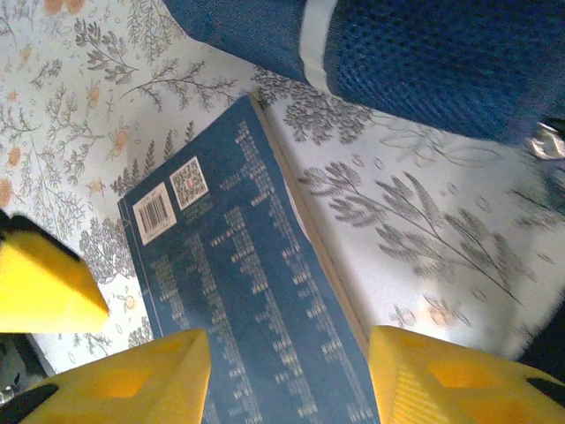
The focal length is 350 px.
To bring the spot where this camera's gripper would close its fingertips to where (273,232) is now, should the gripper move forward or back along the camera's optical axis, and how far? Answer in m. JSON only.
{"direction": "forward", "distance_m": 0.084}

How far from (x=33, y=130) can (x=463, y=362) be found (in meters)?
0.40

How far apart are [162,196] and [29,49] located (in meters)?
0.27

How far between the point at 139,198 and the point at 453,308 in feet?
0.65

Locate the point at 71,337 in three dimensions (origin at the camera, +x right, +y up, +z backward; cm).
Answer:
(-17.1, -10.1, -27.2)

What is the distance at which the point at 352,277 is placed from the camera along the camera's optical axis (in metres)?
0.17

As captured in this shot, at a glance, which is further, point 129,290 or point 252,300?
point 129,290

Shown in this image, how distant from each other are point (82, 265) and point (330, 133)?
0.502 feet

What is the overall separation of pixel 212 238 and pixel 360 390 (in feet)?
0.36

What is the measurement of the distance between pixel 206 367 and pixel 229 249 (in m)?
0.10

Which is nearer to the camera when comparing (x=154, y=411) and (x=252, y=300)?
(x=154, y=411)

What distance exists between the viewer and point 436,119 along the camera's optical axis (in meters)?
0.12

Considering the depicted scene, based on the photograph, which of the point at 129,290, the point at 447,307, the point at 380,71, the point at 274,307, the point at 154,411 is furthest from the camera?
the point at 129,290

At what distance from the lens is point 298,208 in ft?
0.57

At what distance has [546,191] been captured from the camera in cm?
13.1

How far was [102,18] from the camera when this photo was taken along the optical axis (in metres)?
0.29

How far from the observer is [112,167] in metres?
0.26

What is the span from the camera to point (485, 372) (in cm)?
6.6

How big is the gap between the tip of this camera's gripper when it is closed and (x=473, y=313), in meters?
0.09

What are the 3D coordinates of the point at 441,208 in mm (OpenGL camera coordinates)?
(68, 1, -149)

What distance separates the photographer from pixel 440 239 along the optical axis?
14.8 centimetres

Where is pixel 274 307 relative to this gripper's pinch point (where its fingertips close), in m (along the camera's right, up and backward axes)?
(-0.006, -0.013, -0.080)

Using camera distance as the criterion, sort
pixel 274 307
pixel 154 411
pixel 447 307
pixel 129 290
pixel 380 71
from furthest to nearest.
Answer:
1. pixel 129 290
2. pixel 274 307
3. pixel 447 307
4. pixel 380 71
5. pixel 154 411

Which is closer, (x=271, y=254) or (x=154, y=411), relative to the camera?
(x=154, y=411)

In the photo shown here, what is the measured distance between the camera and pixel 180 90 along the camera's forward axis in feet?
0.77

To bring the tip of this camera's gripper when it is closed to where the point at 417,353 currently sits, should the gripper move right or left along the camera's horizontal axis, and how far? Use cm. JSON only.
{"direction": "right", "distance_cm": 2.7}

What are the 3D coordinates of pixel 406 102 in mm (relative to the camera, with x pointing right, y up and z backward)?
(42, 38, -119)
